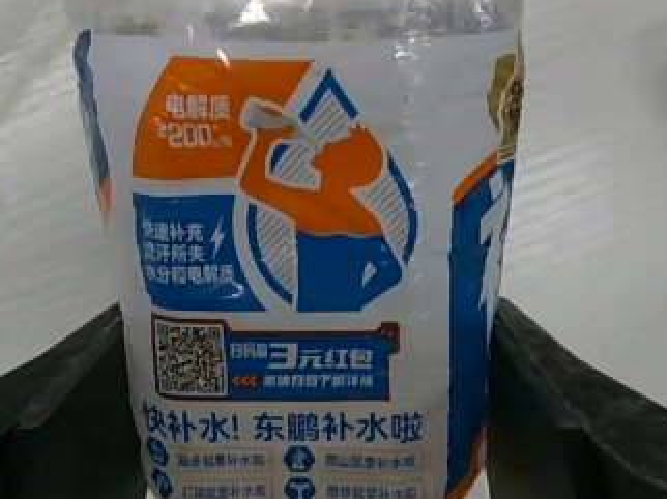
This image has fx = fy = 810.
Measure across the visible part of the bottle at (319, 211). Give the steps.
Actual span ≈ 5.5 cm
Opposite edges: (102, 211), (506, 211)
Span in pixels = 506 - 102 = 404 px
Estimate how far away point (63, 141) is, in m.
0.232
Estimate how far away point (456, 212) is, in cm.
10.6
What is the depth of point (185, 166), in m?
0.101
